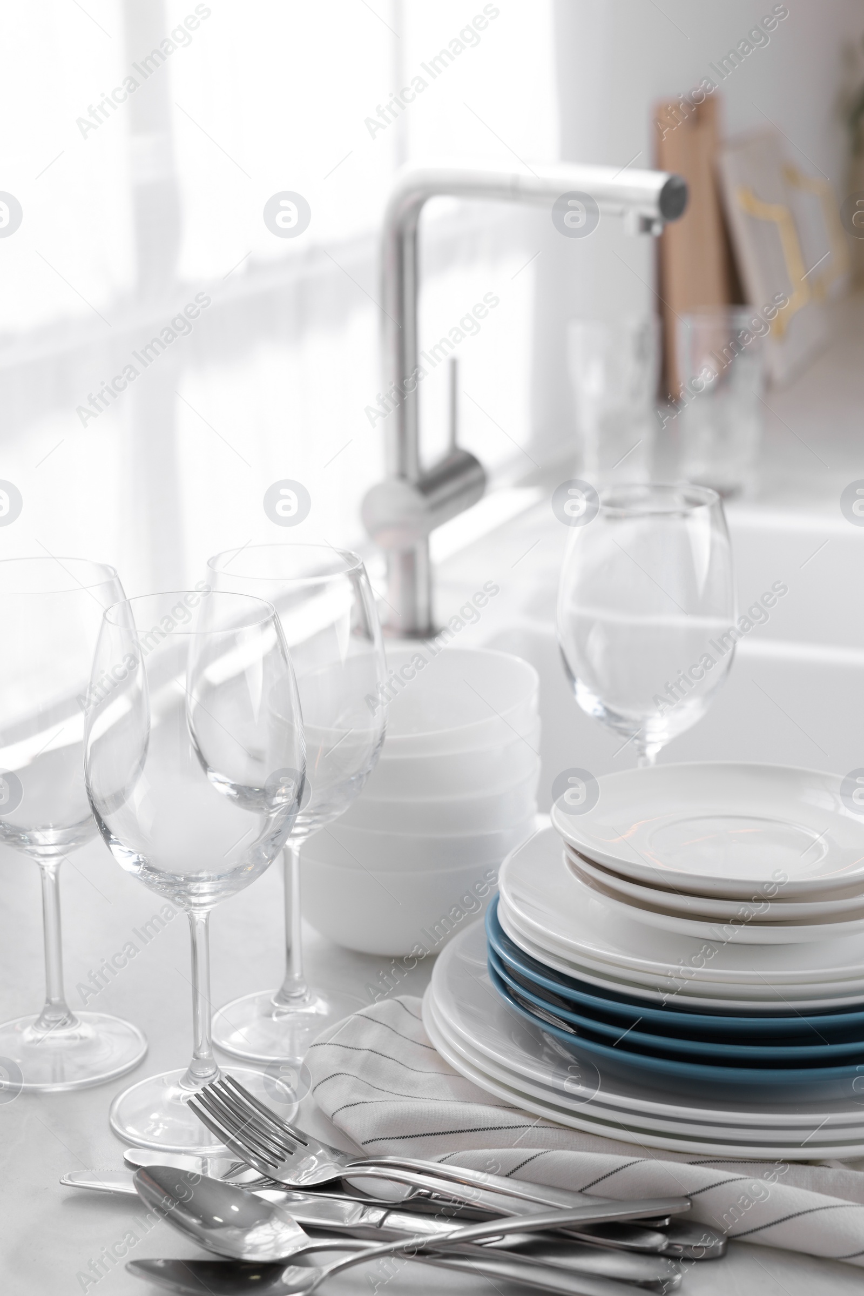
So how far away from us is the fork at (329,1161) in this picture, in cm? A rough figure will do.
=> That's 81 cm.
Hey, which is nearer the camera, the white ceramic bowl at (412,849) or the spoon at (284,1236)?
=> The spoon is the nearer one.
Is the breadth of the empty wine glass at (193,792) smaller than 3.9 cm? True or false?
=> False.
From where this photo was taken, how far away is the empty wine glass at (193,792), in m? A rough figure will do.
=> 0.82 m or so.
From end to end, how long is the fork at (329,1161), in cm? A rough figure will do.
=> About 19 cm.
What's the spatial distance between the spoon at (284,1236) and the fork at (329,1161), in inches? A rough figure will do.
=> Best guess: 2 in.
